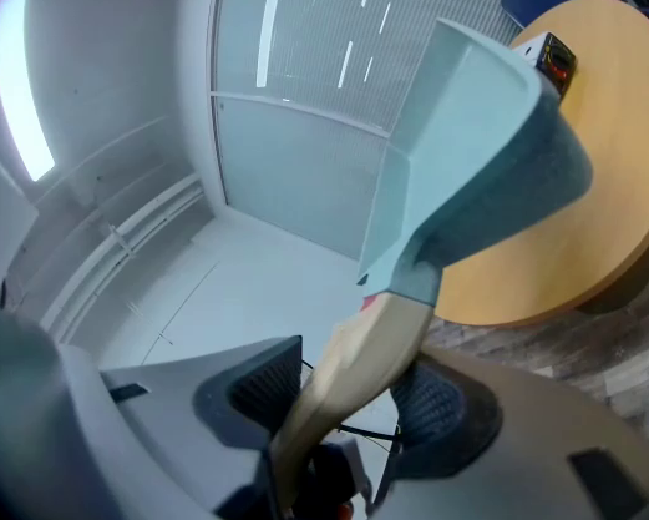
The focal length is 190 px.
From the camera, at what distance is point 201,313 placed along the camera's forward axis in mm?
1433

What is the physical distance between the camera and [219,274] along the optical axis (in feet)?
5.352

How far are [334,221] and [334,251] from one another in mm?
341

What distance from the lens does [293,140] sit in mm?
1089

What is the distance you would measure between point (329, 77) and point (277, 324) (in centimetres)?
165.6

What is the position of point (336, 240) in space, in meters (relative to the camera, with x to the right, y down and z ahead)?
(0.106, -0.171, 1.605)

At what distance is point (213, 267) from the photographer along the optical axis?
1669 millimetres

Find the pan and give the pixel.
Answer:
(480, 163)

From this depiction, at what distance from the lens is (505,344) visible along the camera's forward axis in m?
0.701

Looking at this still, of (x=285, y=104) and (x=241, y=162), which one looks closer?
(x=285, y=104)

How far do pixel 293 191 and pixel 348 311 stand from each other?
1036 millimetres

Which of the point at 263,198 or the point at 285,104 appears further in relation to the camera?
the point at 263,198

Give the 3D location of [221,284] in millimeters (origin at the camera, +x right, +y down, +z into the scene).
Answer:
(-913, 228, 1582)

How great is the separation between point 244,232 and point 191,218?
32.22 inches

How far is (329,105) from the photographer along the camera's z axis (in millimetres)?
858

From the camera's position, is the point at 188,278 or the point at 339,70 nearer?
the point at 339,70

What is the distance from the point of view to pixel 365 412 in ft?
3.999

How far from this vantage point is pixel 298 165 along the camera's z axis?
3.985 ft
